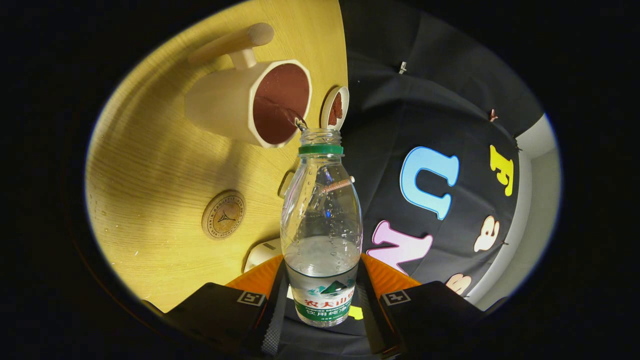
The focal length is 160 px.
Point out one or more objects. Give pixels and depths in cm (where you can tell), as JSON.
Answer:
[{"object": "printed emblem", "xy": [223, 215], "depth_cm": 21.4}, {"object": "light wooden table", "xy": [150, 165]}]

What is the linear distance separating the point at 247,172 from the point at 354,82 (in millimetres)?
863

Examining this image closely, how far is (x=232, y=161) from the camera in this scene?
207 mm

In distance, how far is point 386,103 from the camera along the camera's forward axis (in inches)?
27.64

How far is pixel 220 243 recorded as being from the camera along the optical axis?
0.22 m

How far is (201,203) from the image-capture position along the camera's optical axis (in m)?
0.17

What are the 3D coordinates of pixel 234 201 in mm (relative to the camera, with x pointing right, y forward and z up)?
(-144, 233, -28)

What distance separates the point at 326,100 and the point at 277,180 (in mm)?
292

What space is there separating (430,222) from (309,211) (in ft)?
2.27

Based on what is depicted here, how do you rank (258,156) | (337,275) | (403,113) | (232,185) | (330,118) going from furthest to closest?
(403,113) > (330,118) > (258,156) > (232,185) > (337,275)

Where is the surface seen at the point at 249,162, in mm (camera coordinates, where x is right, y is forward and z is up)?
(-122, 245, 45)

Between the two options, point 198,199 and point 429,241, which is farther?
point 429,241

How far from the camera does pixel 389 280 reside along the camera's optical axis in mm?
85

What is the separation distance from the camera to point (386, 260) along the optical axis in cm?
58.8

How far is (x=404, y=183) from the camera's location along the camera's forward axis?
622 millimetres

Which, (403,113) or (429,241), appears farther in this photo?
(403,113)

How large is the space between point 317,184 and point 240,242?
271 mm

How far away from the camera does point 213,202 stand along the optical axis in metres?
0.19
